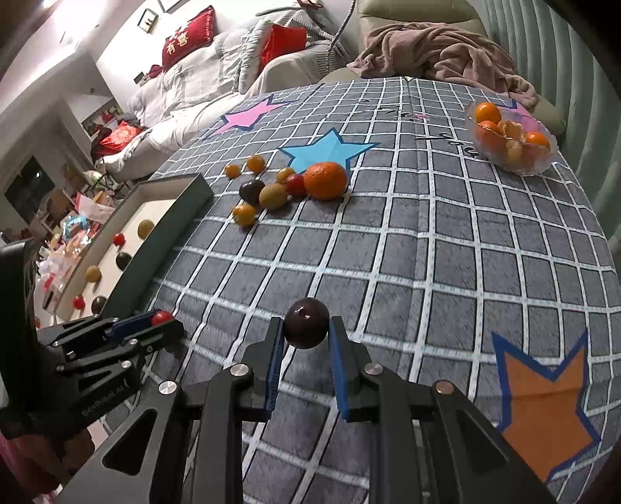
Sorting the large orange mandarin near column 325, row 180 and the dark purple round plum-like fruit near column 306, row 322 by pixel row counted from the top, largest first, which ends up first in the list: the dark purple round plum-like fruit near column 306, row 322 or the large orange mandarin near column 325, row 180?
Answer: The dark purple round plum-like fruit.
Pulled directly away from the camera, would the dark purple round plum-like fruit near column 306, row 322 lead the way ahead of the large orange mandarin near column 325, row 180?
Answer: No.
